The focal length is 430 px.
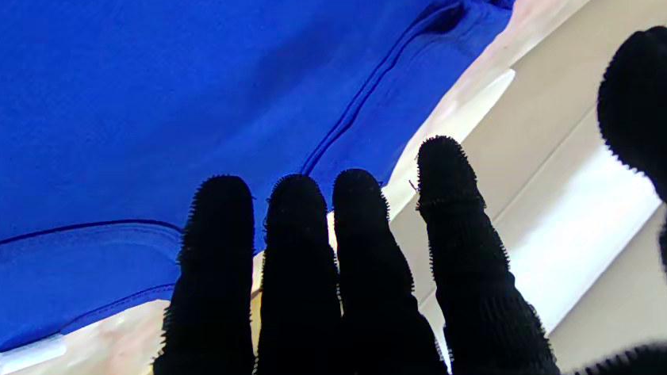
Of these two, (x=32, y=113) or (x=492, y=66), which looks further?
(x=492, y=66)

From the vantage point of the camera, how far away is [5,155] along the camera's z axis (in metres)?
0.152

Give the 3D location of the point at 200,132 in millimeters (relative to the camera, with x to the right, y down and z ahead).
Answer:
(-58, -25, 198)

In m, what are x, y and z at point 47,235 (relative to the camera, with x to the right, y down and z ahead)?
(-0.117, 0.019, 0.195)

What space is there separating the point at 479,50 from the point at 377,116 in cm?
8.9

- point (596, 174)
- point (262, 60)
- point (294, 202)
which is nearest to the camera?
point (294, 202)

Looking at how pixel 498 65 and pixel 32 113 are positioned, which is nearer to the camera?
pixel 32 113

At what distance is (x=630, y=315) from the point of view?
0.891 ft

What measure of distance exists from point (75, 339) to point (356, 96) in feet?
0.735

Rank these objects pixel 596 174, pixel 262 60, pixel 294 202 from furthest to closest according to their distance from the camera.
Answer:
pixel 596 174 > pixel 262 60 > pixel 294 202

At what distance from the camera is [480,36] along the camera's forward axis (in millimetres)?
271

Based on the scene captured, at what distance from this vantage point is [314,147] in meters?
0.266

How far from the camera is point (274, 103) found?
21.1 cm

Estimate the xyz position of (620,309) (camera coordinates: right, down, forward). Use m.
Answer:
(0.190, 0.081, 0.274)

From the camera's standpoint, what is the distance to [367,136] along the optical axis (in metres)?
0.300

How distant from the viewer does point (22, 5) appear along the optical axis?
11.7 centimetres

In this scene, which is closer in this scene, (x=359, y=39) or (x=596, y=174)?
(x=359, y=39)

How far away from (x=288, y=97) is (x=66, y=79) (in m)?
0.095

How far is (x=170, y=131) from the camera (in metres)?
0.187

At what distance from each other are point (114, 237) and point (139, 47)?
11.3 cm

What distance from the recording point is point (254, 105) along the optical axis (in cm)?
20.4

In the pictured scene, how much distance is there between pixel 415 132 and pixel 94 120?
236 mm

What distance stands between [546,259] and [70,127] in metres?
0.282
